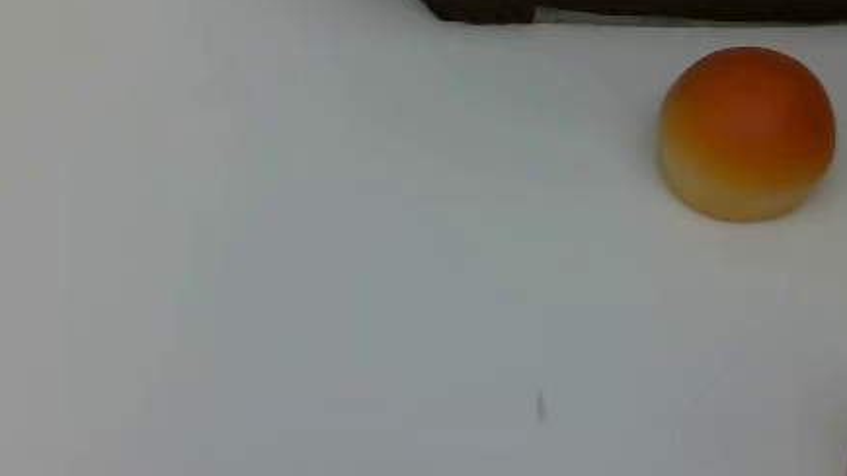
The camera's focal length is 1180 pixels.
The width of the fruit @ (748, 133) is 0.066m.
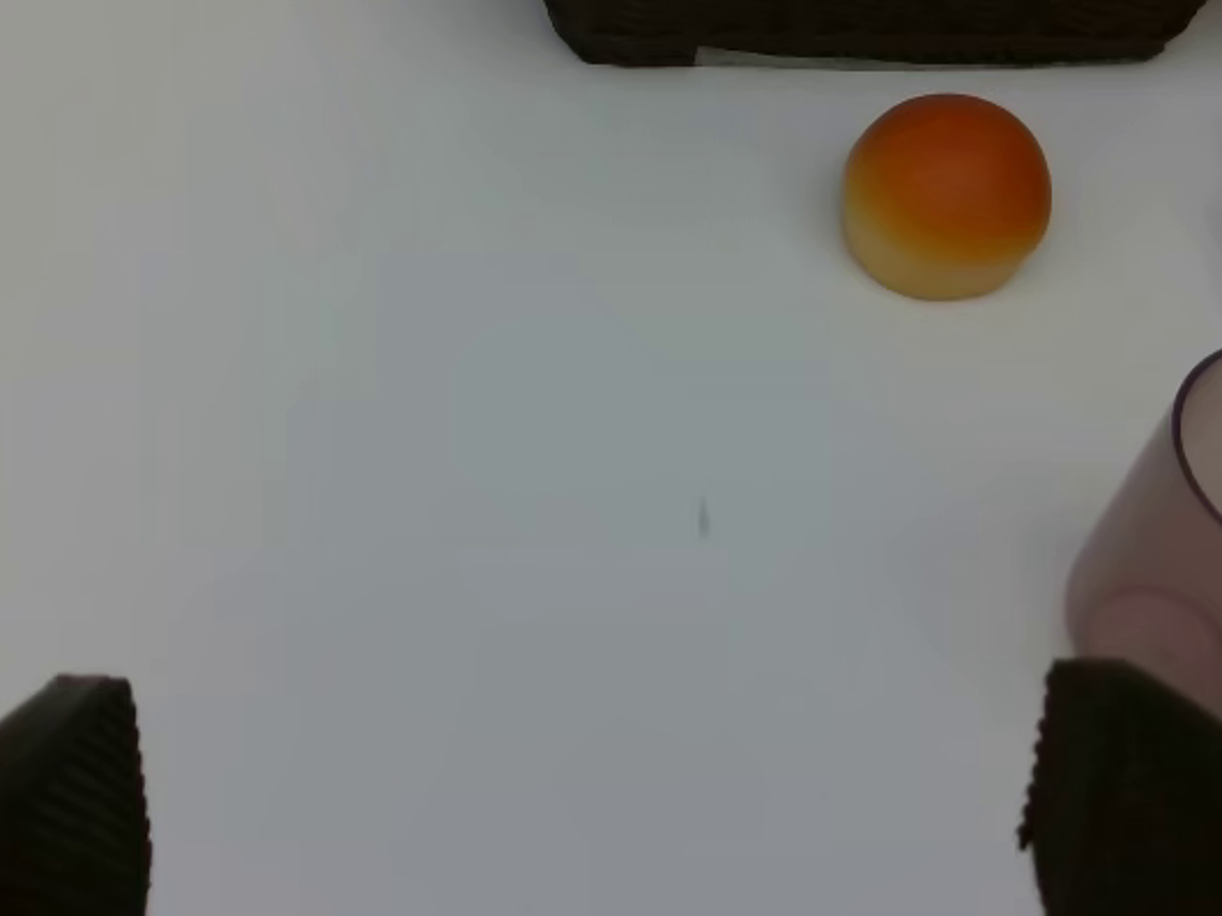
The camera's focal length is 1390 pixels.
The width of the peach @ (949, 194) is 0.065m.
